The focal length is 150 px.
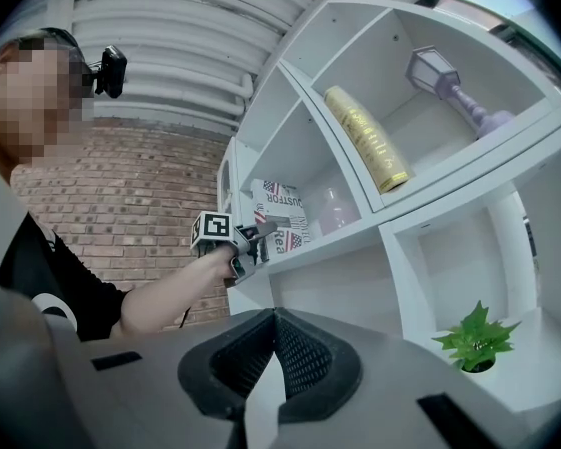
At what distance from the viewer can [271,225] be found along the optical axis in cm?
38.5

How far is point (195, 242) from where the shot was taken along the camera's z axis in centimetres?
27.6

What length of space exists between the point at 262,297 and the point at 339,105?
807 mm

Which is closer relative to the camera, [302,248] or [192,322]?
[302,248]

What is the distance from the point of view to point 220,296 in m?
0.737

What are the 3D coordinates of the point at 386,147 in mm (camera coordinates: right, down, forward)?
(132, -97, 158)

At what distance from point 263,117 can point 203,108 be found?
81.2 cm

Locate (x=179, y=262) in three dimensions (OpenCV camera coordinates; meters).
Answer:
(-0.532, 0.195, 0.688)

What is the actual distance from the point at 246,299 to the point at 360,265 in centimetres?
54.5

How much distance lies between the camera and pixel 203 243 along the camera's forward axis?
11.13 inches

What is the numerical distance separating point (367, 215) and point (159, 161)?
3.920 ft

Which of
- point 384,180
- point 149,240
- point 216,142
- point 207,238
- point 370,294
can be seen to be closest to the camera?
point 384,180

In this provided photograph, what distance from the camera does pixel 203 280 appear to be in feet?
0.871

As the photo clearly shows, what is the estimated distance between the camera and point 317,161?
50.6 centimetres

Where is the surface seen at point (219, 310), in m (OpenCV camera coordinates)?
(-0.327, 0.461, 0.703)

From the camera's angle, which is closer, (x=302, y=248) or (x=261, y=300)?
(x=302, y=248)

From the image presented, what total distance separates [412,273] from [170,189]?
1104mm

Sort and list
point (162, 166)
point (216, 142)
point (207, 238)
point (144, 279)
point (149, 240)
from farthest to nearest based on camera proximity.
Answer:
1. point (216, 142)
2. point (162, 166)
3. point (149, 240)
4. point (144, 279)
5. point (207, 238)

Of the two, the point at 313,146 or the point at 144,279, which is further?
the point at 144,279

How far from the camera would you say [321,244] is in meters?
0.239

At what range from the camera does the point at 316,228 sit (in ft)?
1.851

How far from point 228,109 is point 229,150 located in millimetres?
651

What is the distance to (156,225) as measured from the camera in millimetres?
684
